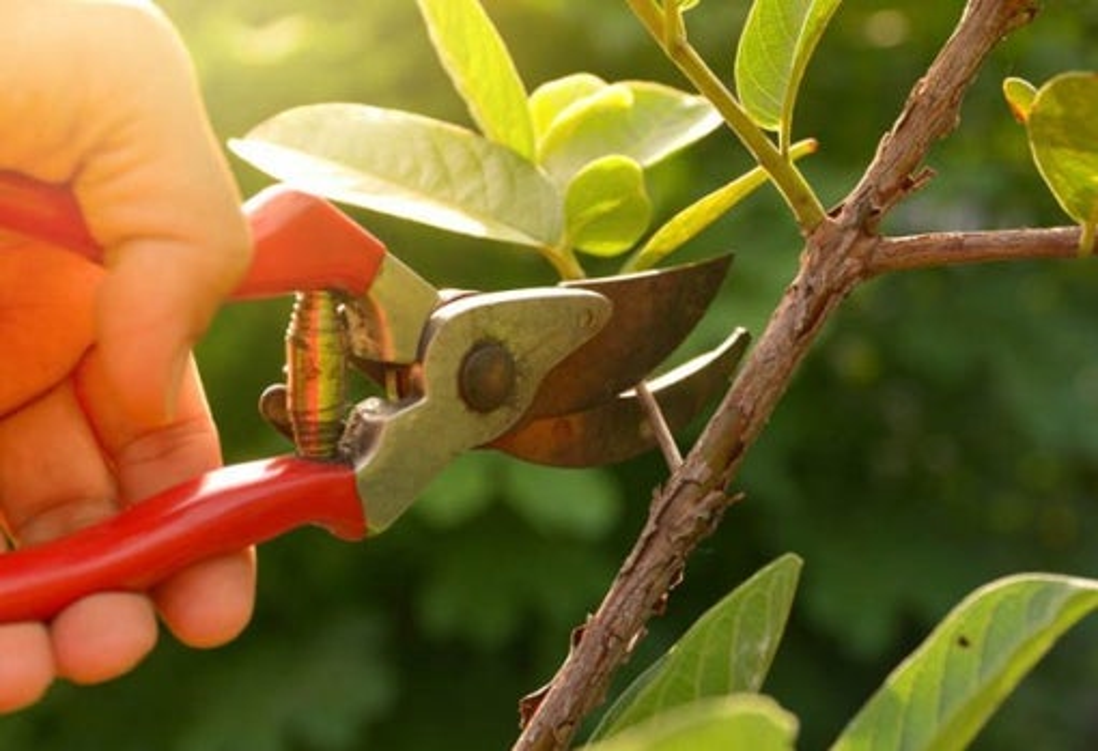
Q: how long is the pruner blade at <627, 414> actually, not in the image
A: Roughly 5.9 centimetres at its longest.
Q: If you measured straight from the pruner spring at <313, 377> to the large green leaf at <407, 168> with a ruler, what would you get?
A: approx 4.9 centimetres
Q: How long is the pruner spring, as best you can tell?
A: I'd put the pruner spring at 3.5 centimetres.
Q: What is the longest dimension of the large green leaf at <407, 168>?
A: I'd say 6.6 centimetres.
